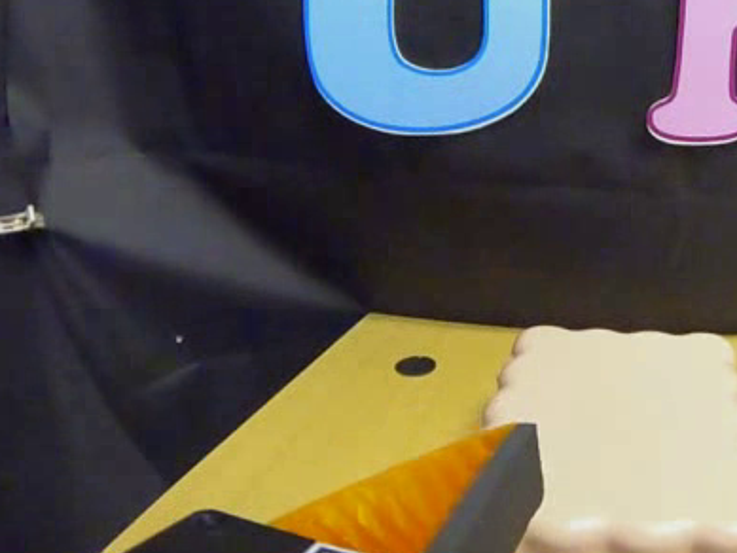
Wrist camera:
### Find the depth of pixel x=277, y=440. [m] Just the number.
0.758

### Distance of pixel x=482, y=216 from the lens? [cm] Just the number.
73.8

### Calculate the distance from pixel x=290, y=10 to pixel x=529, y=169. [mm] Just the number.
361

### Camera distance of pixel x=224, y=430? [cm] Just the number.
94.0

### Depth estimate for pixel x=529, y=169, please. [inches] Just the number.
26.5

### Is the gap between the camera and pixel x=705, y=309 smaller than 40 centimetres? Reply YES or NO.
NO

